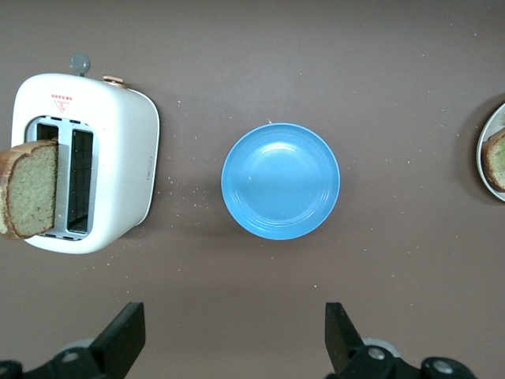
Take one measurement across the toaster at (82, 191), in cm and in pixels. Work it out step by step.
Actual size ≈ 21.7 cm
Edges: (79, 254), (88, 78)
Apparent size = √((88 - 79)² + (254 - 78)²) = 176 px
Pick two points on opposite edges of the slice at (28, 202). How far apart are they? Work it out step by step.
Actual size ≈ 10.5 cm
Edges: (28, 142), (28, 237)
Apparent size = 237 - 142 = 95 px
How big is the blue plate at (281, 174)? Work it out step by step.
Actual size ≈ 19.8 cm
Edges: (221, 181), (339, 181)
Apparent size = 339 - 221 = 118 px
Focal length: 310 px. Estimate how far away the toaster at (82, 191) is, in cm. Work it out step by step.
Distance from the camera = focal length · actual size / apparent size = 310 · 21.7 / 176 = 38.2 cm
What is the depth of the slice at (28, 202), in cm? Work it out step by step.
Distance from the camera = focal length · actual size / apparent size = 310 · 10.5 / 95 = 34.3 cm
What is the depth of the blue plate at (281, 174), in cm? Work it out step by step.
Distance from the camera = focal length · actual size / apparent size = 310 · 19.8 / 118 = 52.0 cm
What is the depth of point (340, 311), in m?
0.136
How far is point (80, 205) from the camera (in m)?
0.413
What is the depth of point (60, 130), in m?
0.362
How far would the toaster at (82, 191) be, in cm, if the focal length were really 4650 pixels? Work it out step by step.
Distance from the camera = focal length · actual size / apparent size = 4650 · 21.7 / 176 = 573.3 cm
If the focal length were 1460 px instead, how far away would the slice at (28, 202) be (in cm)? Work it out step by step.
Distance from the camera = focal length · actual size / apparent size = 1460 · 10.5 / 95 = 161.4 cm
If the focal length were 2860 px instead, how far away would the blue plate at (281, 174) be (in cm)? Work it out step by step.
Distance from the camera = focal length · actual size / apparent size = 2860 · 19.8 / 118 = 479.9 cm
